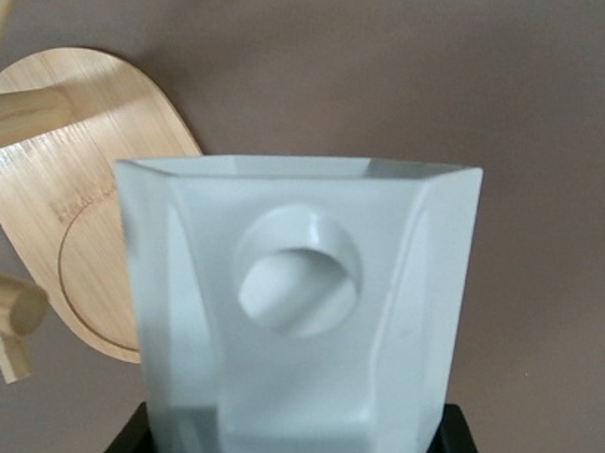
Prompt: Please tell me the depth of the spot at pixel (x=27, y=265) as seen from the camera.
Response: I'd say 38.1 cm.

Prompt: Measured from the camera, is the spot at pixel (x=496, y=265) farther than the spot at pixel (x=404, y=212)? Yes or no?
Response: yes

Prompt: Is the spot at pixel (x=545, y=119) nearer to the camera than the spot at pixel (x=255, y=211), or the other way round?
Response: The closer one is the spot at pixel (x=255, y=211).

Prompt: Find the depth of the spot at pixel (x=155, y=261).
Response: The camera is 11.1 cm from the spot at pixel (x=155, y=261).

Prompt: Depth estimate for the spot at pixel (x=483, y=386), please.
Response: Looks like 44.6 cm.

Prompt: Between the spot at pixel (x=404, y=212) and the spot at pixel (x=496, y=265), what's the distance?
Response: About 33.5 cm.

